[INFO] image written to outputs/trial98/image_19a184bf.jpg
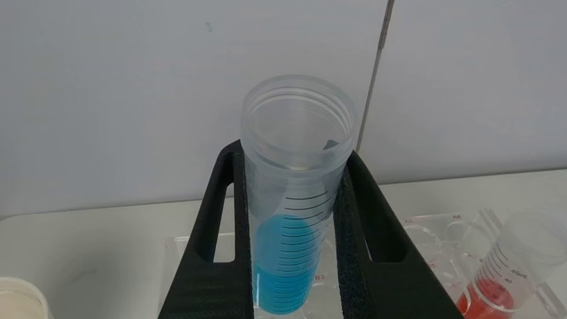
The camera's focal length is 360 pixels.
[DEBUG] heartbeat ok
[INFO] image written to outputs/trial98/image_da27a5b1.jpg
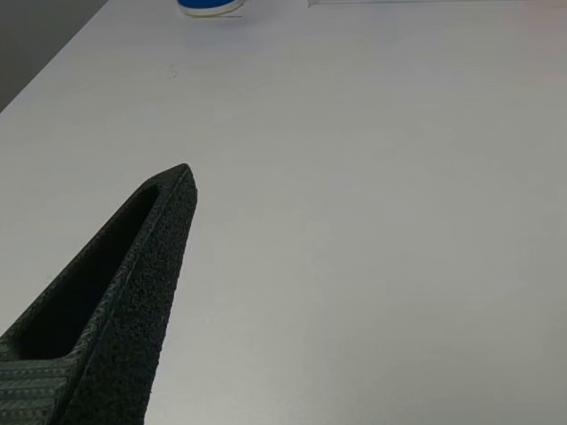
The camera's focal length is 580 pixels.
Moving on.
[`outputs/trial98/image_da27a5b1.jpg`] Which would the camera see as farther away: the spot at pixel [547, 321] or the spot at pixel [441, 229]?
The spot at pixel [441, 229]

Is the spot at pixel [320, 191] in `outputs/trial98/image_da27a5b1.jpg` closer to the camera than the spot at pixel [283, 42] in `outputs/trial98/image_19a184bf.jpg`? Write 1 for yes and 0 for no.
0

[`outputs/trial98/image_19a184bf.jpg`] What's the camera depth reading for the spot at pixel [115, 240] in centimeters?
34.3 cm

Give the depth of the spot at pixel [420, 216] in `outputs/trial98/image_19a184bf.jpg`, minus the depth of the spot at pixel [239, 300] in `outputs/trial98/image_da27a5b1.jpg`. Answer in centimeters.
9.0 cm

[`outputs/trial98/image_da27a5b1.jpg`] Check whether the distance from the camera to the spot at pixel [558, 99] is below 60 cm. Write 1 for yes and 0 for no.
1

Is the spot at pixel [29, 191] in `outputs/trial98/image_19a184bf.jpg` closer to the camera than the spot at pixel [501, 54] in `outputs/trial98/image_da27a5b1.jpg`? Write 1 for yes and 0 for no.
1

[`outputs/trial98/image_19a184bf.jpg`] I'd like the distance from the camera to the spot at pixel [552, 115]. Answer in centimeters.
38.4 cm

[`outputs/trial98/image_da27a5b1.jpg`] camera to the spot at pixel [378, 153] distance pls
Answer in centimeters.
35.1 cm

